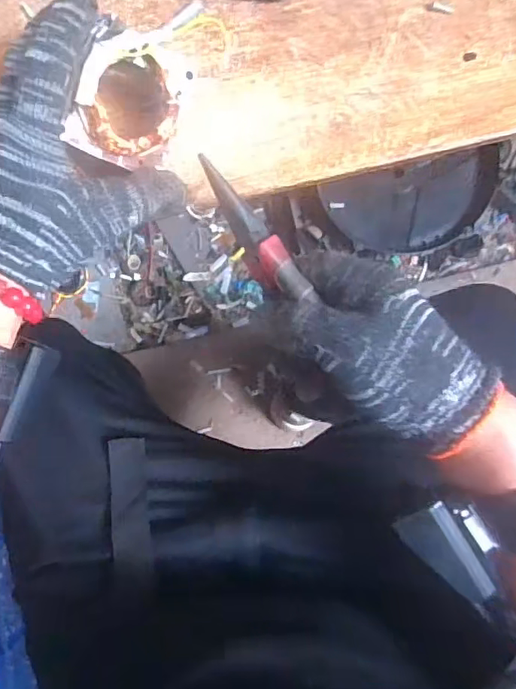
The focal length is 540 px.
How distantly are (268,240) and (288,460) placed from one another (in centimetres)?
25.0

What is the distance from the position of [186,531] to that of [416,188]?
2.849ft

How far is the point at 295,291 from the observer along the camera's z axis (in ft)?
1.042

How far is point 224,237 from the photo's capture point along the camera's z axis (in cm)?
108.2

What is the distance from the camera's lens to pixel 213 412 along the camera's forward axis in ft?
3.352

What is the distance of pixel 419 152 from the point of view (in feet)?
1.200

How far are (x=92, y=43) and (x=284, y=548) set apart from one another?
361 mm

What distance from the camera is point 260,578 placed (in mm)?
405

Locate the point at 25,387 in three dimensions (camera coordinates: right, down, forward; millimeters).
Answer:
(-156, 29, 342)

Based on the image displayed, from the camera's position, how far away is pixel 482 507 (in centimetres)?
31.1

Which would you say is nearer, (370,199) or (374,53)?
(374,53)

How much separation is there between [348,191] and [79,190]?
86.3 centimetres

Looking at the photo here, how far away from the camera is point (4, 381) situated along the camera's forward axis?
298 mm

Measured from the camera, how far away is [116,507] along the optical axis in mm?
445

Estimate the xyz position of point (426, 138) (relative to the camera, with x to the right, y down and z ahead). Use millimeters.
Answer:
(103, -130, 365)

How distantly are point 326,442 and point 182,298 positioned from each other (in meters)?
0.620

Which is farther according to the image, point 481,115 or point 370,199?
point 370,199

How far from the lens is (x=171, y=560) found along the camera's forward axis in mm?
421

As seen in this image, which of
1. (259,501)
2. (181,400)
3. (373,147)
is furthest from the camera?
(181,400)

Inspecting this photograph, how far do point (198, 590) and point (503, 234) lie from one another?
97.0 cm

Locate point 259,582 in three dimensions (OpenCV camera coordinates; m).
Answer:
(-0.002, 0.173, 0.403)

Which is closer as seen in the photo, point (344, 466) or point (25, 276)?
point (25, 276)

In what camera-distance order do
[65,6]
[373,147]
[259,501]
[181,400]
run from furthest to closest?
[181,400], [259,501], [373,147], [65,6]
